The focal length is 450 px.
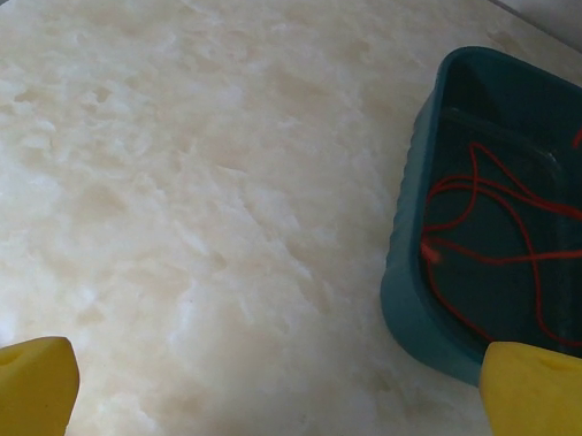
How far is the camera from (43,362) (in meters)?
0.08

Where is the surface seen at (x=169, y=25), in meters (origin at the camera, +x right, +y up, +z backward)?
(-0.098, 0.155, -0.355)

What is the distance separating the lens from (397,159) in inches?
13.99

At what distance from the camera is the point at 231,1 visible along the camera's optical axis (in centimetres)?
38.7

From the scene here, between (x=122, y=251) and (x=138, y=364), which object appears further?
(x=122, y=251)

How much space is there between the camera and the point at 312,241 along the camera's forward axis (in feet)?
0.99

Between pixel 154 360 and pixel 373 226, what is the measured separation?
0.551ft

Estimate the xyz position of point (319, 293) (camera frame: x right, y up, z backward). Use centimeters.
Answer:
(1.8, -4.7, -28.7)

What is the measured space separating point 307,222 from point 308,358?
8.9 cm

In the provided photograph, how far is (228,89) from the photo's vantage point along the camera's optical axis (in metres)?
0.34

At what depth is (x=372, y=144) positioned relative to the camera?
0.35 metres

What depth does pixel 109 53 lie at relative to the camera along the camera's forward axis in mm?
327

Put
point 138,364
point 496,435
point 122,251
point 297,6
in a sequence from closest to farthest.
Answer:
1. point 496,435
2. point 138,364
3. point 122,251
4. point 297,6

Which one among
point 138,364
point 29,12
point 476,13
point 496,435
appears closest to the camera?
point 496,435

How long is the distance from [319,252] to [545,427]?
0.23 m

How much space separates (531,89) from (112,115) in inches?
12.55

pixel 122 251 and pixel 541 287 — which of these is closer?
pixel 122 251

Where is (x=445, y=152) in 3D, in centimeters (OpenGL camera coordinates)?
(12.5, 5.3, -36.7)

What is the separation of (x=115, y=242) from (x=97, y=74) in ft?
0.43

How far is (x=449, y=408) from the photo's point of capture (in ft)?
0.91

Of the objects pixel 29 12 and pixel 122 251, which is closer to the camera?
pixel 122 251

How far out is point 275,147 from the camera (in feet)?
1.08
